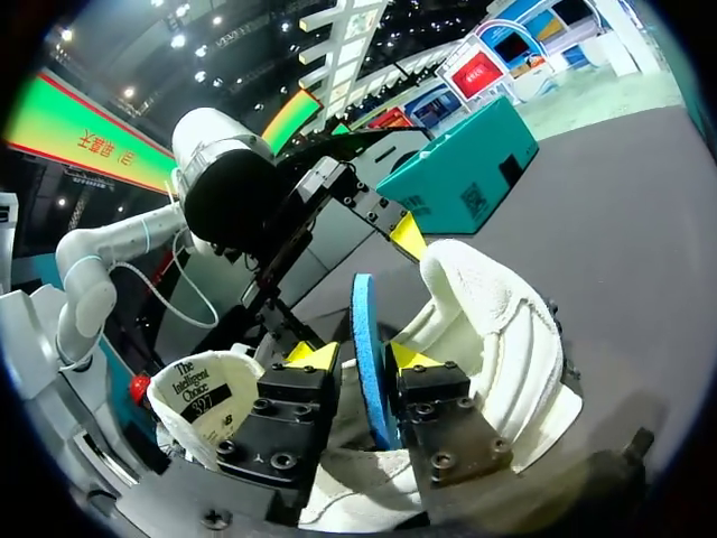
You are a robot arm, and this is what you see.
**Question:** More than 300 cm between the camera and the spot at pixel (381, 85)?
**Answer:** Yes.

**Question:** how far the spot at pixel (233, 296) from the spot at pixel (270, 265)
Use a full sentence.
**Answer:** The straight-line distance between the spot at pixel (233, 296) and the spot at pixel (270, 265) is 257.0 cm.

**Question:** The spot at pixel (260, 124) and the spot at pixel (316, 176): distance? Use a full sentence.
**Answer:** The distance separating the spot at pixel (260, 124) and the spot at pixel (316, 176) is roughly 697.0 cm.

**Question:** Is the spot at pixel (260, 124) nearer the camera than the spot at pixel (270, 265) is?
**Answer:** No.

